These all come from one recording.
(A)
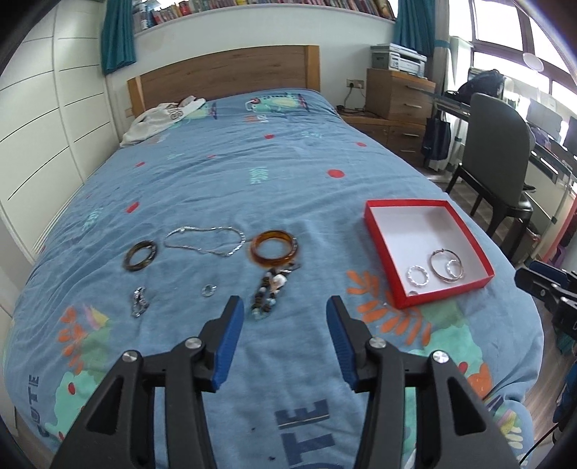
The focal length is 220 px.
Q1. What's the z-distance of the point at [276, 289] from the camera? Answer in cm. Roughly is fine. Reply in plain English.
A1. Roughly 31 cm from the viewpoint.

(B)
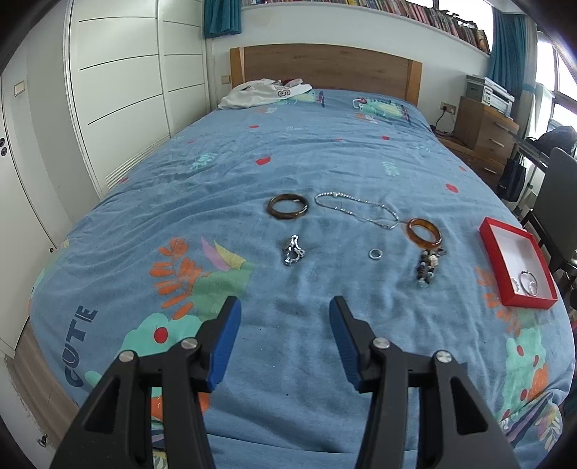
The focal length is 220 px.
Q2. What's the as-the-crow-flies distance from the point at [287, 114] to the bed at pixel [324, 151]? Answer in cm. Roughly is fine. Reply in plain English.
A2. Just about 55 cm.

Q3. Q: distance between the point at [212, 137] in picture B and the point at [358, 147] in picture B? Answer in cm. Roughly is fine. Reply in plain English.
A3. Roughly 54 cm.

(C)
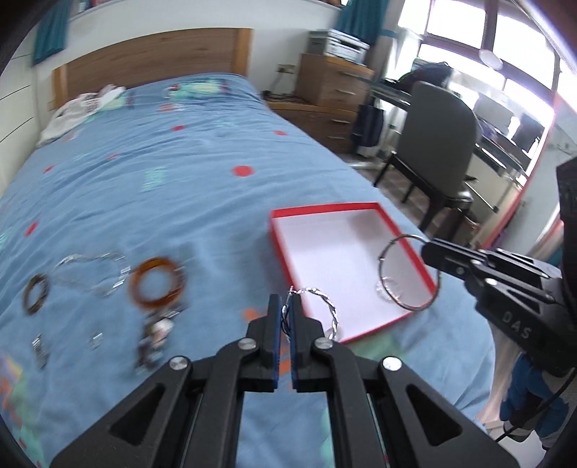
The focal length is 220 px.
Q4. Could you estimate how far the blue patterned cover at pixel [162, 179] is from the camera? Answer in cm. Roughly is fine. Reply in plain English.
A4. Depth: 41 cm.

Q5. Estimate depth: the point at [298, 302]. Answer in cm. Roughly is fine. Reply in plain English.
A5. Looks like 11 cm.

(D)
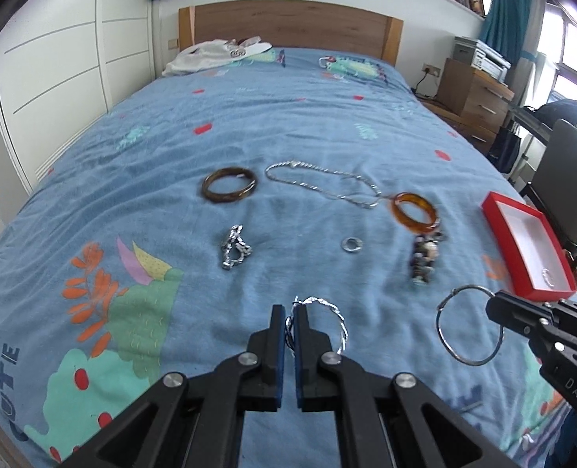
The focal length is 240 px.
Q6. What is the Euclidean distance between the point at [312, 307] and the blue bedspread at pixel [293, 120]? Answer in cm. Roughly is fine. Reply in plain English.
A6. Estimated: 41 cm.

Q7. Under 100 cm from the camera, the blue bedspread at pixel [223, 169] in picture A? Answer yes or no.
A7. yes

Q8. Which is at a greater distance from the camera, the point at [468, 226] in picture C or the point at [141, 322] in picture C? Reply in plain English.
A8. It would be the point at [468, 226] in picture C.

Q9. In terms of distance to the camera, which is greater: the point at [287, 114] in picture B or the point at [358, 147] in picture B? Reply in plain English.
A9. The point at [287, 114] in picture B is further away.

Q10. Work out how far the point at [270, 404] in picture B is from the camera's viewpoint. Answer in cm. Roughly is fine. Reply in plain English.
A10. The depth is 18 cm.

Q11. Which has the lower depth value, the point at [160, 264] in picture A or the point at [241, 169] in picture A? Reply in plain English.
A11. the point at [160, 264] in picture A

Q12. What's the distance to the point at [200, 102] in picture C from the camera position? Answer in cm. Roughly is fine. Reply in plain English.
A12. About 91 cm.

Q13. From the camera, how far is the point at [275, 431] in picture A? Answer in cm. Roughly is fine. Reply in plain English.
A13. Around 18 cm.

